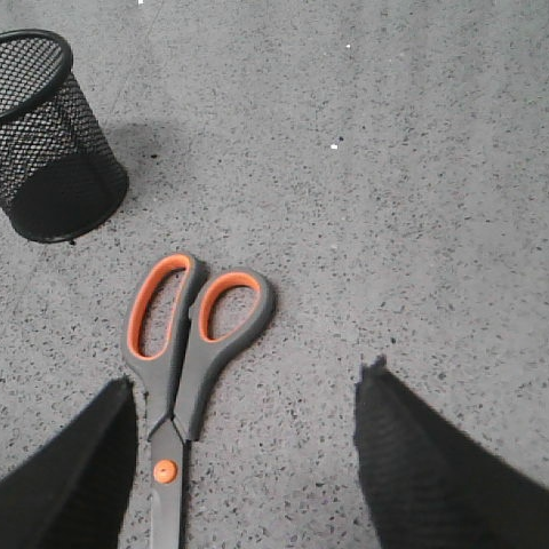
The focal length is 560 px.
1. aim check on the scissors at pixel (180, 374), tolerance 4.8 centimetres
Nope
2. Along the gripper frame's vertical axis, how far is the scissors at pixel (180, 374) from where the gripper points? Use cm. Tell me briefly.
Move 7.7 centimetres down.
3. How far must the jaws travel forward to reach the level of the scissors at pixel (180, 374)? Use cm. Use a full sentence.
For the fingertips to be even with the scissors at pixel (180, 374), the arm must advance 14.0 centimetres.
